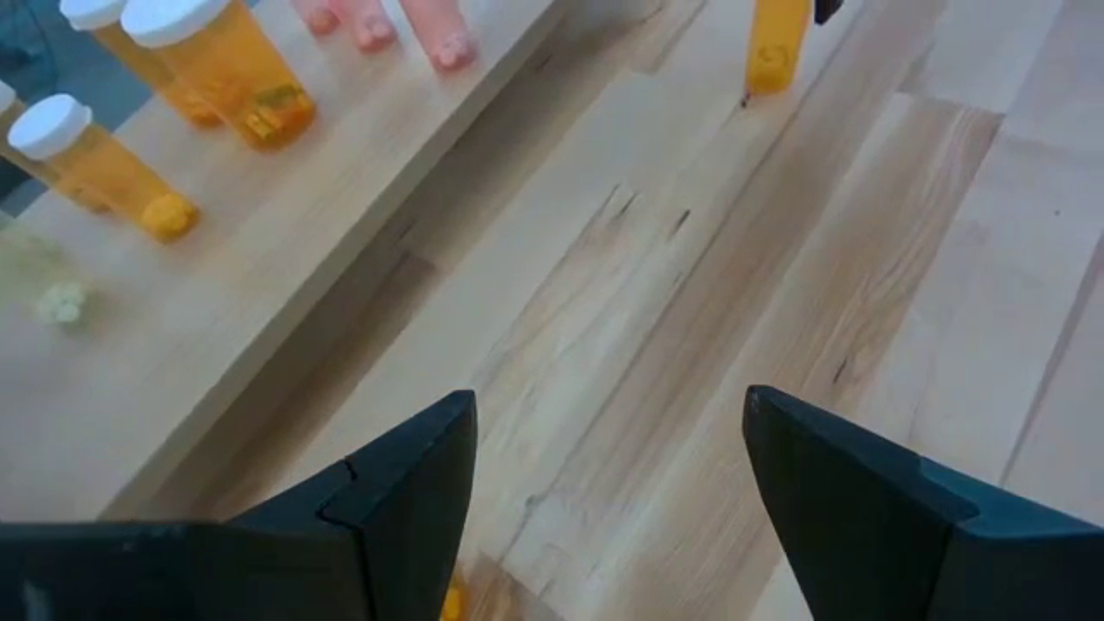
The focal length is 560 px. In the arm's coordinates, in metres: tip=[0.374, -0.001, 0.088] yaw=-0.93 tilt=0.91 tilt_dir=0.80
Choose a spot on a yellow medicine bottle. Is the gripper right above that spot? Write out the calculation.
Yellow medicine bottle: pixel (200, 33)
Where the gripper would land: (646, 519)
Error right in the image: about -0.152 m
Error up in the image: about 0.166 m
Image right, in the arm's axes = (cos(yaw), sin(yaw)) = (cos(-0.93), sin(-0.93)) = (0.598, -0.802)
Image up, in the arm's axes = (-sin(yaw), cos(yaw)) = (0.802, 0.598)
Move = error right * image right + error up * image up = -0.152 * (0.598, -0.802) + 0.166 * (0.802, 0.598) = (0.042, 0.221) m
Target = tip + move = (0.374, -0.001) + (0.042, 0.221) = (0.416, 0.220) m
Length of the move = sqrt(0.042^2 + 0.221^2) = 0.225 m
Lined up (within 0.02 m)? 0.225 >= 0.02, so no
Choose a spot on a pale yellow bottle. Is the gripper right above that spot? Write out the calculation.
Pale yellow bottle: pixel (97, 25)
Where the gripper would land: (646, 519)
Error right in the image: about -0.210 m
Error up in the image: about 0.188 m
Image right, in the arm's axes = (cos(yaw), sin(yaw)) = (cos(-0.93), sin(-0.93)) = (0.598, -0.802)
Image up, in the arm's axes = (-sin(yaw), cos(yaw)) = (0.802, 0.598)
Move = error right * image right + error up * image up = -0.210 * (0.598, -0.802) + 0.188 * (0.802, 0.598) = (0.025, 0.281) m
Target = tip + move = (0.374, -0.001) + (0.025, 0.281) = (0.399, 0.280) m
Length of the move = sqrt(0.025^2 + 0.281^2) = 0.282 m
Lined up (within 0.02 m)? 0.282 >= 0.02, so no
